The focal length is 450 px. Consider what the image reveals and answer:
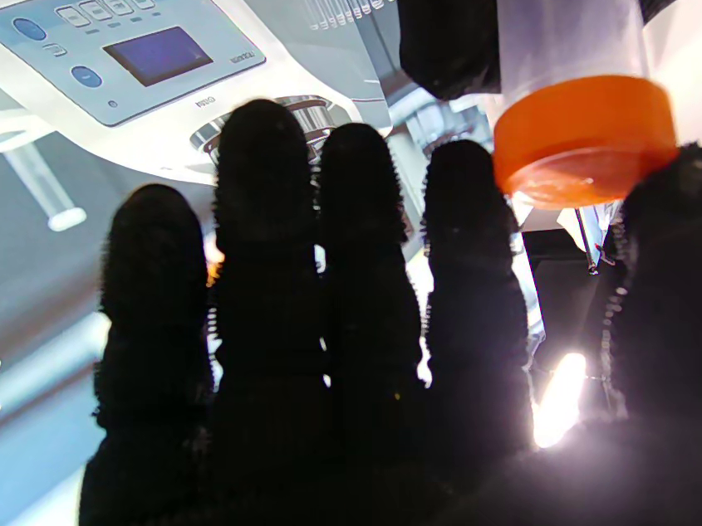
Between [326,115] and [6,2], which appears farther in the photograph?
[326,115]

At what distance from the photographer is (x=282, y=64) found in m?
0.80

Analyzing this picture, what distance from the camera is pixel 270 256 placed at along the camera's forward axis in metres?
0.09

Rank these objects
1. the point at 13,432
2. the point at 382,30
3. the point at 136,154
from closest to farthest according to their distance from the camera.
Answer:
the point at 13,432 → the point at 136,154 → the point at 382,30

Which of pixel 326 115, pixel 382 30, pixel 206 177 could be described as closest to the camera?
pixel 206 177

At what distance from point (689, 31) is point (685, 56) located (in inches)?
6.36

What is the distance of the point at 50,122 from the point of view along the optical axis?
52.0cm

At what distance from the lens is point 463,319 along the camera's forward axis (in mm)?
105

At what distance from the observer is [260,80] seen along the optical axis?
2.465 feet

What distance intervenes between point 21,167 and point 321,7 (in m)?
0.67

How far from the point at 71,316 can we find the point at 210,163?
269 mm

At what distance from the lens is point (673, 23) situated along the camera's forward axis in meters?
2.96

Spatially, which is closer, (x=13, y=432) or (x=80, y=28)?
(x=13, y=432)

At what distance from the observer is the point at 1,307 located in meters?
0.47

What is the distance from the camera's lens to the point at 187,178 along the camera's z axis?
626 millimetres

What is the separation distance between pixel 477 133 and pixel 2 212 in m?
1.14

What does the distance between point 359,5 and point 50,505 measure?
1.06 m

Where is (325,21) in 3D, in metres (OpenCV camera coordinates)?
(-0.053, -0.501, 0.927)

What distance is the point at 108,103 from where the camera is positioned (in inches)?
22.31

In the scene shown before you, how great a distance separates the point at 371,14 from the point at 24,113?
2.678 ft

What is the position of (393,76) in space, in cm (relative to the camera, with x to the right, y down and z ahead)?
(10.4, -45.8, 109.7)

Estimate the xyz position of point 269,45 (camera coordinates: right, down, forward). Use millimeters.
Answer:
(-141, -380, 785)

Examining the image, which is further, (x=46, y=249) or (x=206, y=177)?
(x=206, y=177)
